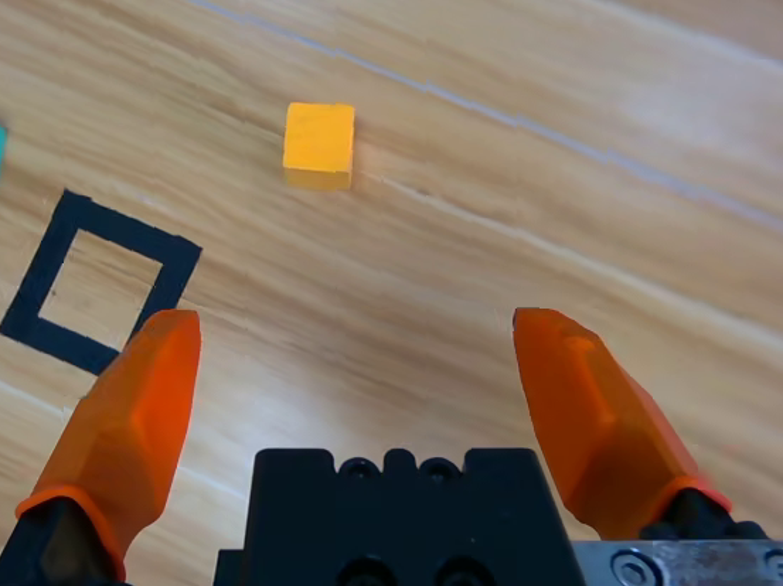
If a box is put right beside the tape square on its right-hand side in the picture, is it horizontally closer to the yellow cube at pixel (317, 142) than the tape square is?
Yes
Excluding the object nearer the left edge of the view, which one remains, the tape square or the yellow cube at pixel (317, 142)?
The yellow cube
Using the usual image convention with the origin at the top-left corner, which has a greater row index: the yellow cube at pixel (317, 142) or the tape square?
The tape square
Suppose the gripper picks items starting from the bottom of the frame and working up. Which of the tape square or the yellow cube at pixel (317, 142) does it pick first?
The tape square
